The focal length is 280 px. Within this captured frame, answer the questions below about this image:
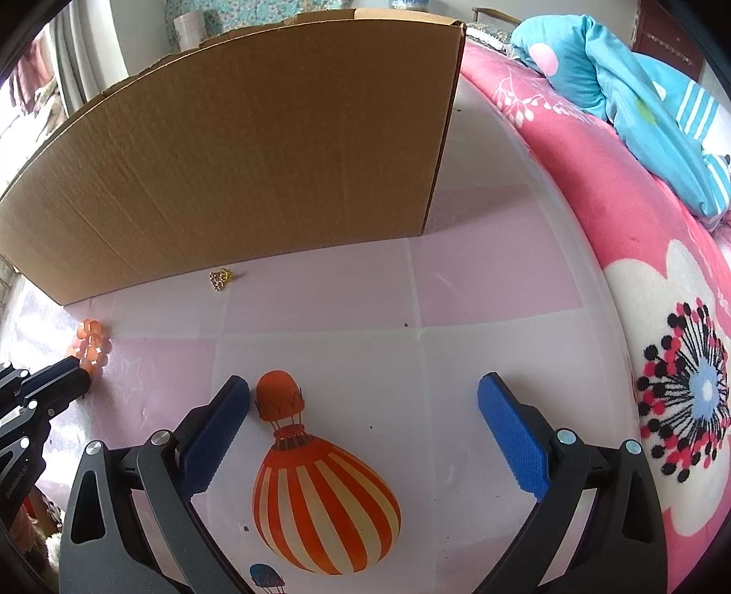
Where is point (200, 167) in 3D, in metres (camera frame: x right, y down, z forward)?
(-0.062, -0.052, 0.086)

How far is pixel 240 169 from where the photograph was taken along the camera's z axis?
93mm

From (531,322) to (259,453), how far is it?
5.55 inches

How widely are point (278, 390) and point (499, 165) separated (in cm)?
21.1

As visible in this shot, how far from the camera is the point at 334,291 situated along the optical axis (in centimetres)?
13.7

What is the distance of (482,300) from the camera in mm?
131

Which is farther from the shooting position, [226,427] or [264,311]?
[264,311]

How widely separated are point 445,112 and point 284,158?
0.06 meters

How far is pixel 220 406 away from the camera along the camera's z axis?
0.09m

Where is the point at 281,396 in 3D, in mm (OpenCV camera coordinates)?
(-35, 40, 113)

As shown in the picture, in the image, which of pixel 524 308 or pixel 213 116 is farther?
pixel 524 308

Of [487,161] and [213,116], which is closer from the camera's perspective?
[213,116]

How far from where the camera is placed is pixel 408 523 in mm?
86

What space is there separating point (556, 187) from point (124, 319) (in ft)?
1.07

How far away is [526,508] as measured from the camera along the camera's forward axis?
3.26 inches

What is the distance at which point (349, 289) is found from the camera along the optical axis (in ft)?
0.45

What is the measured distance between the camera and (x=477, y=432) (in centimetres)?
10.3
